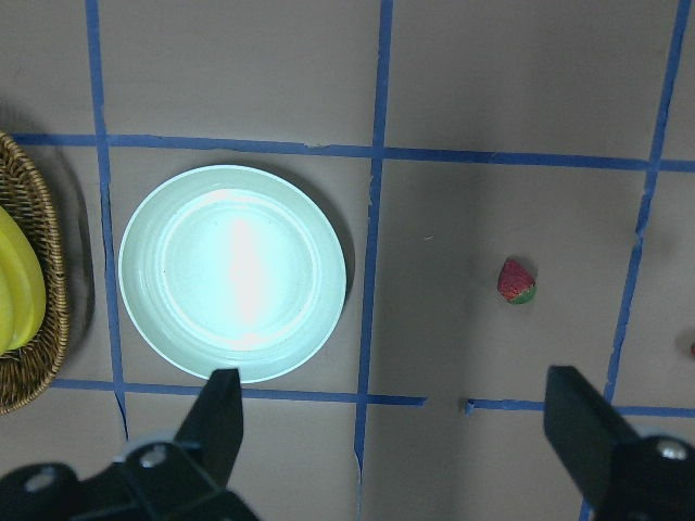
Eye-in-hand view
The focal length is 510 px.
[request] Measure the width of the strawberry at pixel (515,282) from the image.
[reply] 3.5cm
